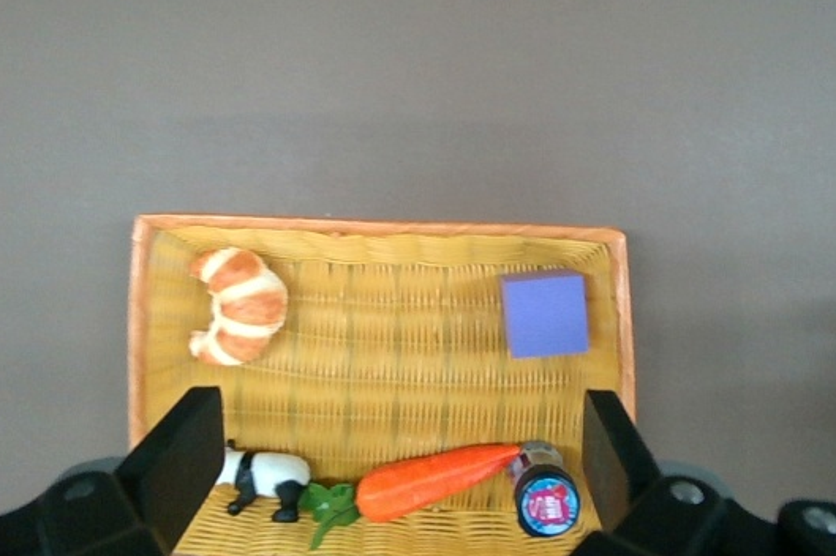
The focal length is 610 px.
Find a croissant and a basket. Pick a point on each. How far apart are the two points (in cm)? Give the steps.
Croissant: at (248, 291), depth: about 49.9 cm
Basket: at (389, 365), depth: about 54.1 cm
Gap in the image plane: about 13.3 cm
Depth gap = 54.1 - 49.9 = 4.2 cm
Straight-line distance = sqrt(gap in the image plane^2 + depth gap^2) = sqrt(13.3^2 + 4.2^2) = 13.9 cm
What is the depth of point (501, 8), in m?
0.558
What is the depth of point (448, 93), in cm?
55.5
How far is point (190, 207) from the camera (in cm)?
55.3
